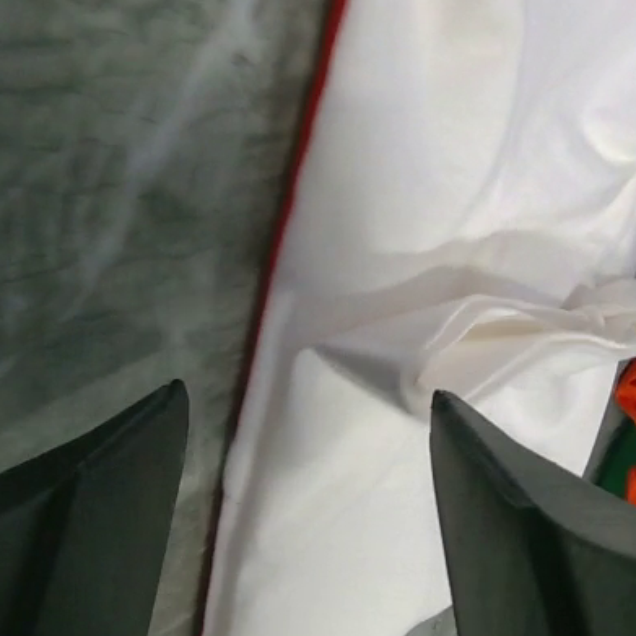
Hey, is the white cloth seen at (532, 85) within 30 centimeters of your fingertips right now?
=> yes
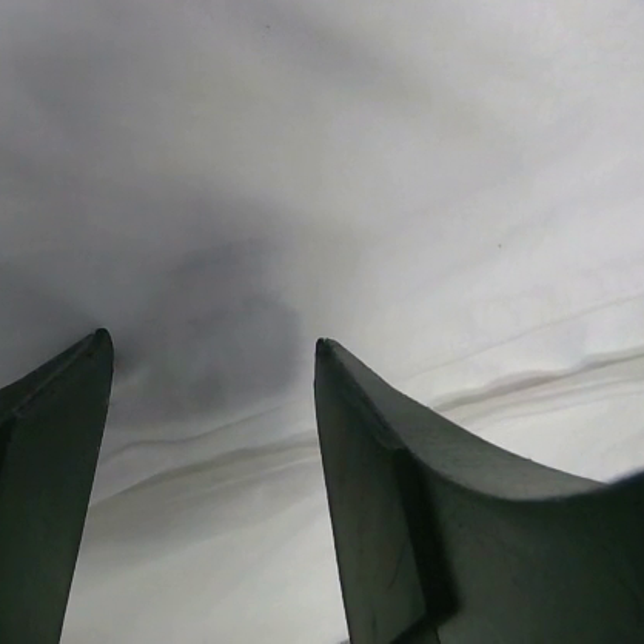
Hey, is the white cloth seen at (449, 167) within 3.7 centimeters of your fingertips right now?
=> no
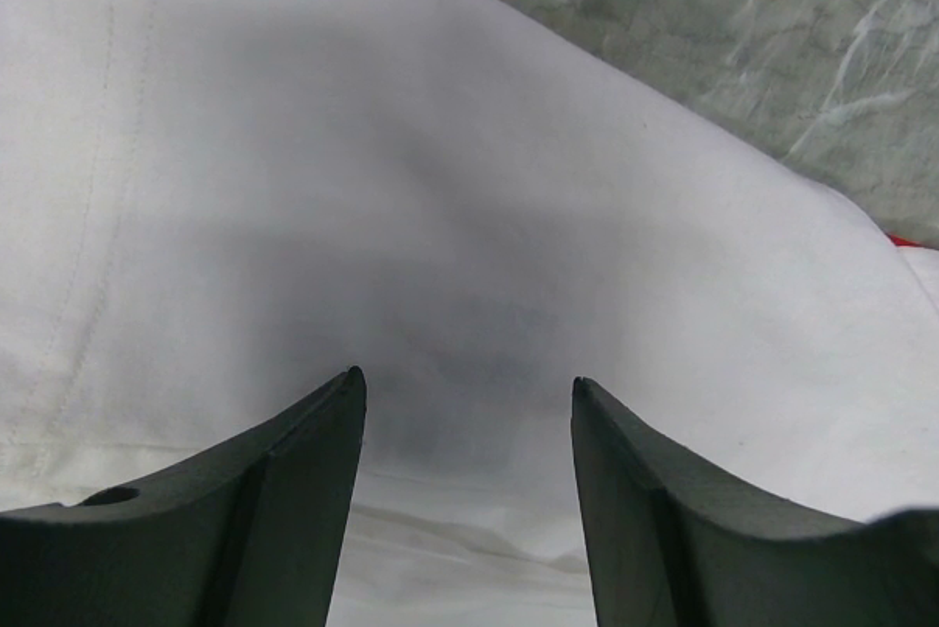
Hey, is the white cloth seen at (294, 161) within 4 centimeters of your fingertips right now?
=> no
